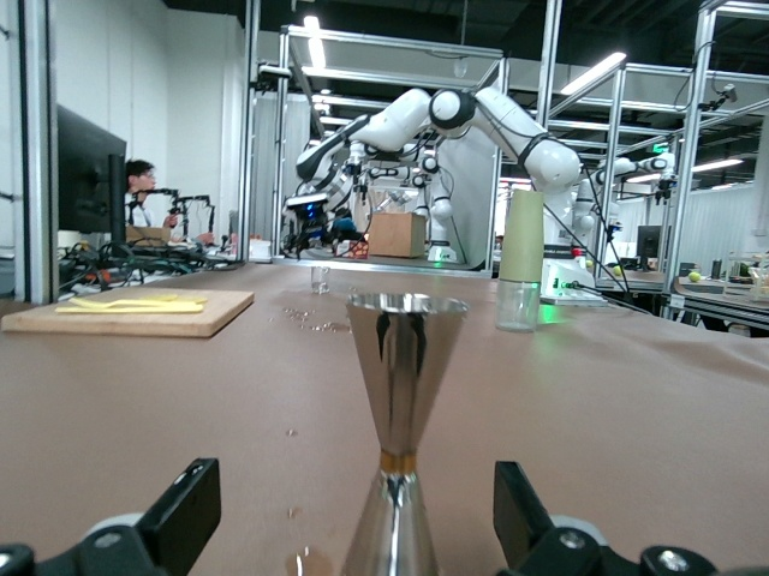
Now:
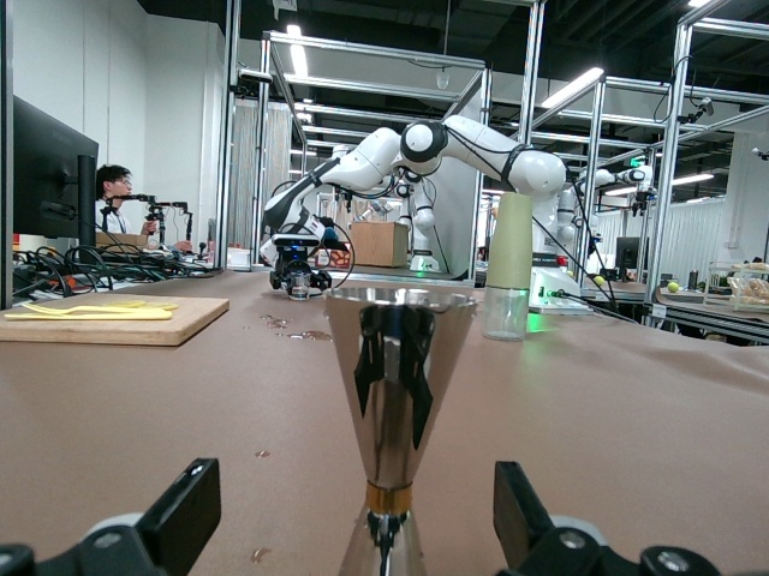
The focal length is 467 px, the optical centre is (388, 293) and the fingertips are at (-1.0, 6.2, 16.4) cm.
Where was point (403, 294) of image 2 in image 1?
[409, 300]
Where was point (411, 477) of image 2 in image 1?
[417, 447]
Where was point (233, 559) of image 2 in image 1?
[272, 515]
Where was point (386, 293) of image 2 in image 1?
[396, 299]
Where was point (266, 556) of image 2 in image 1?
[298, 513]
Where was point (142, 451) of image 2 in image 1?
[188, 430]
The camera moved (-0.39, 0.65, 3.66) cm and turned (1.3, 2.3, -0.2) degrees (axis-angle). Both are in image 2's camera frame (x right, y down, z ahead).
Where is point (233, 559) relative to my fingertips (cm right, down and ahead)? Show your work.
Same point in image 1: (272, 515)
Lens distortion: small
Corrected for the turn = (272, 515) rotated by (-1.3, -2.3, 0.2) degrees = (250, 530)
Disparity in y = 530 − 559 = -29 px
Pixels from centre = 530 − 293 = 237 px
Depth = (focal length × move down − pixels from centre × move ahead) / disparity = (467 × 0.65 − 237 × 3.66) / (-29) = (303.55 − 867.42) / (-29) = -563.87 / (-29) = 19.4 cm
Right of the camera ≈ -6.5 cm
Down from the camera ≈ 11.2 cm
Offset = (right, down, depth) − fingertips = (-6.5, 11.2, 19.4) − (-1.0, 6.2, 16.4) = (-5.5, 5.0, 3.0) cm
Between the fingers? no
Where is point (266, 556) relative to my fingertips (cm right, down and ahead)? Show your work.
Same point in image 1: (298, 513)
Lens distortion: small
Corrected for the turn = (298, 513) rotated by (-1.3, -2.3, 0.2) degrees = (276, 528)
Disparity in y = 528 − 556 = -28 px
Pixels from centre = 528 − 293 = 235 px
Depth = (focal length × move down − pixels from centre × move ahead) / disparity = (467 × 0.65 − 235 × 3.66) / (-28) = (303.55 − 860.1) / (-28) = -556.55 / (-28) = 19.9 cm
Right of the camera = (x − centre x) × depth / focal length = (266 − 388) × 19.9 / 467 = -5.2 cm
Down from the camera = (y − centre y) × depth / focal length = (556 − 293) × 19.9 / 467 = 11.2 cm
Offset = (right, down, depth) − fingertips = (-5.2, 11.2, 19.9) − (-1.0, 6.2, 16.4) = (-4.2, 5.0, 3.5) cm
Between the fingers? no
